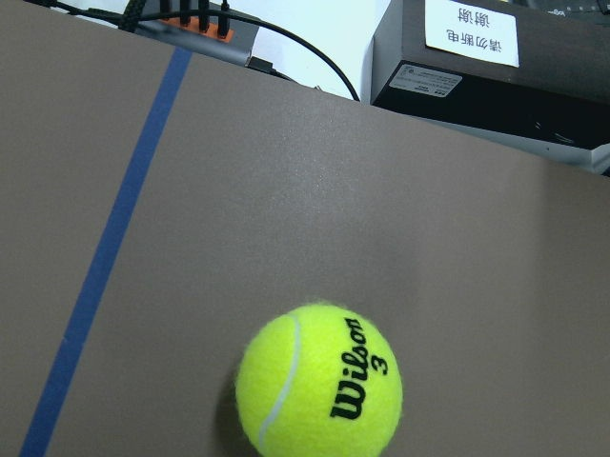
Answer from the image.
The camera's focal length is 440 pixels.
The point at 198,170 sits 9.3 inches from the camera.
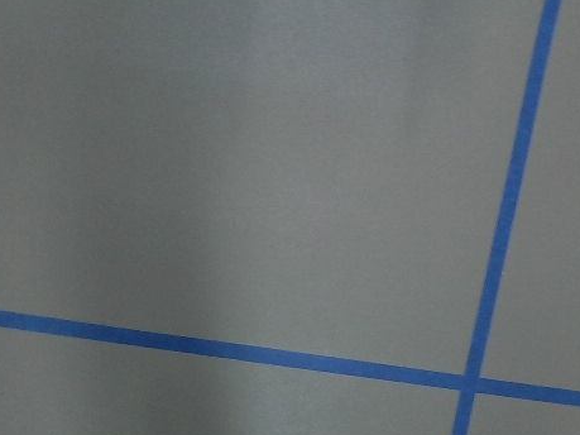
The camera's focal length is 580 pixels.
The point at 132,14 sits 13.5 inches from the camera.
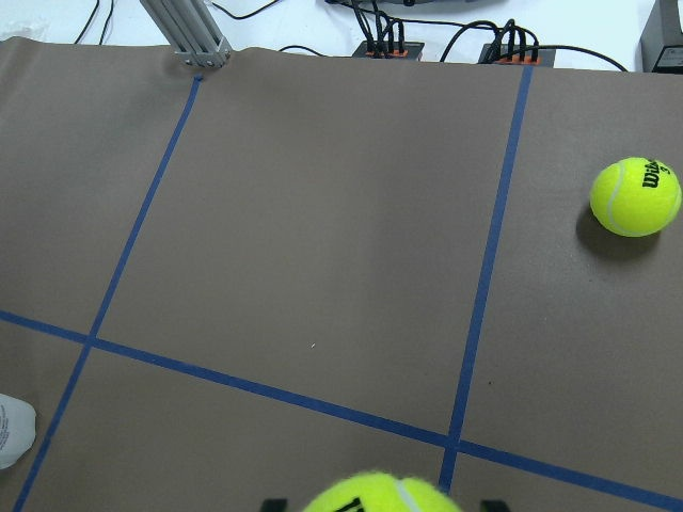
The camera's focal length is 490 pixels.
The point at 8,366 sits 21.7 inches from the camera.
